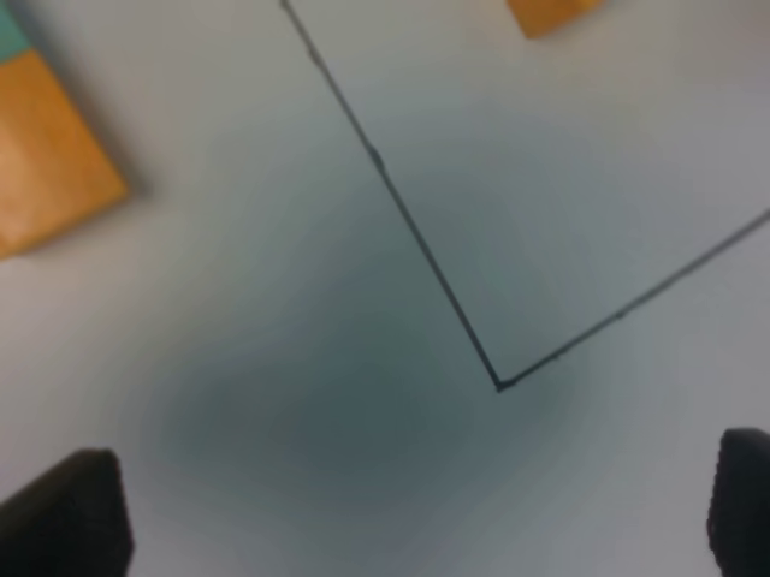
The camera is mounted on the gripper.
Question: To get the orange cube at x=47, y=150 straight ahead of the gripper, up or down in its camera view? Answer in a sentence.
Answer: In this camera frame, the fingers aim at the orange cube at x=47, y=150 once they move up.

Question: I need the approach-axis distance from the fingertips to the orange cube at x=47, y=150. Roughly is fine. Answer in a sentence.
Answer: Along where the gripper points, the separation between its tips and the orange cube at x=47, y=150 is 9 centimetres.

Question: Gripper needs to go left or right to reach the orange cube at x=47, y=150? Answer in a sentence.
Answer: In the photo, the orange cube at x=47, y=150 is found to the left of the gripper.

